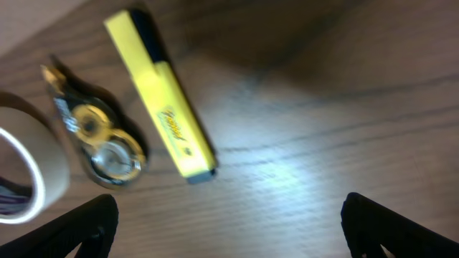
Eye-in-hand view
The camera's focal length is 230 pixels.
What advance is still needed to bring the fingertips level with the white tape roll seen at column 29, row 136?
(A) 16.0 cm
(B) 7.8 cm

(B)

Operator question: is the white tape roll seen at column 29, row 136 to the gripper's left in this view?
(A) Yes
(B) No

(A)

